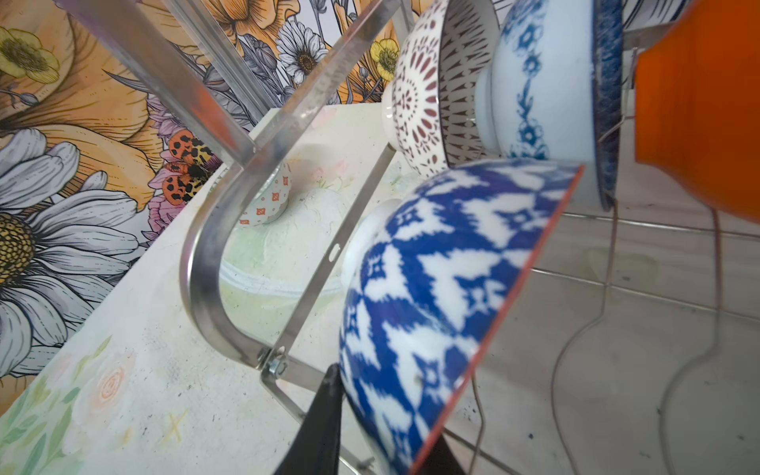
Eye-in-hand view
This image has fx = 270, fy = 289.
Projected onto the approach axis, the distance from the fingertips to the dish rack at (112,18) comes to 1.4 in.
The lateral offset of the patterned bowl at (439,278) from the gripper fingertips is 0.6 in right.
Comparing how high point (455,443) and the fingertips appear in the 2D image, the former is lower.
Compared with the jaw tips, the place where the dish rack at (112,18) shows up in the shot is higher.
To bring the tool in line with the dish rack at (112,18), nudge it left.
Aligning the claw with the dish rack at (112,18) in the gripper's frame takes 2.9 in left and 4.1 in up.
